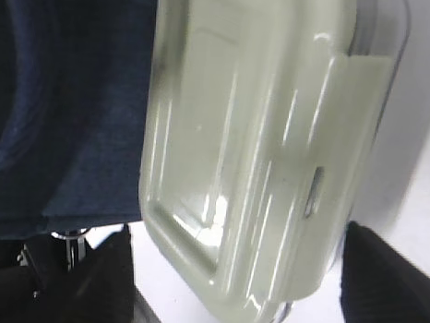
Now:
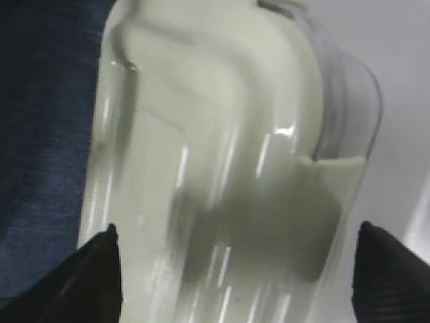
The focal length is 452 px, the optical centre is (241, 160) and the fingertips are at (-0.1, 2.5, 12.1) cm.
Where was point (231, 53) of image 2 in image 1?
out of view
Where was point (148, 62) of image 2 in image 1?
out of view
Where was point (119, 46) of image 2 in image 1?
out of view
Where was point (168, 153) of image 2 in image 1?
[223, 66]
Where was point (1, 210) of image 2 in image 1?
[73, 138]
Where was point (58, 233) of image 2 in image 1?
[122, 158]
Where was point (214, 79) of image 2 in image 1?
out of view
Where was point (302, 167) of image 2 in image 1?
[338, 61]
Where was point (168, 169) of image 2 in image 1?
[223, 80]
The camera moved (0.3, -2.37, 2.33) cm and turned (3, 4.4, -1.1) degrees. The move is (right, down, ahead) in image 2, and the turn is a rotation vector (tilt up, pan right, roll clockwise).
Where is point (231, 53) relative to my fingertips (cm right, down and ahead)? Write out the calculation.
Match in image 1: out of view, so can't triangulate
Depth by eye ≈ 10.7 cm
Right of the camera = (x - centre x) × depth / focal length = (231 - 241) × 10.7 / 452 = -0.2 cm
Down from the camera = (y - centre y) × depth / focal length = (53 - 160) × 10.7 / 452 = -2.5 cm
Offset = (right, down, depth) - fingertips = (-0.2, -2.5, 10.7) - (-0.1, 2.5, 12.1) = (-0.1, -5.0, -1.4) cm
Between the fingers? no
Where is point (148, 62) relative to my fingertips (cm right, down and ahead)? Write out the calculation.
Match in image 1: out of view, so can't triangulate
Depth by eye ≈ 12.9 cm
Right of the camera = (x - centre x) × depth / focal length = (148 - 241) × 12.9 / 452 = -2.7 cm
Down from the camera = (y - centre y) × depth / focal length = (62 - 160) × 12.9 / 452 = -2.8 cm
Offset = (right, down, depth) - fingertips = (-2.7, -2.8, 12.9) - (-0.1, 2.5, 12.1) = (-2.6, -5.3, 0.8) cm
Between the fingers? no
